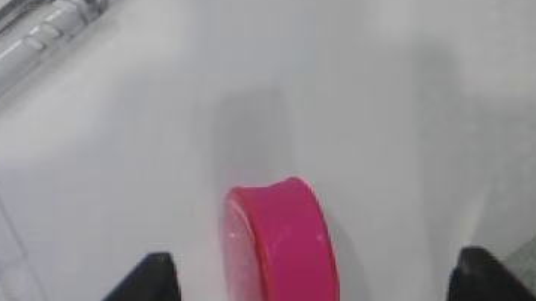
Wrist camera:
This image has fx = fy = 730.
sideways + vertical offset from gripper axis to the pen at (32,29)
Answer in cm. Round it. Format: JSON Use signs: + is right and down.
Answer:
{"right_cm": -7, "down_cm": -2}
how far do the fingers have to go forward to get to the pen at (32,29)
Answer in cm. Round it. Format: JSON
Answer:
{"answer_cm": 7}
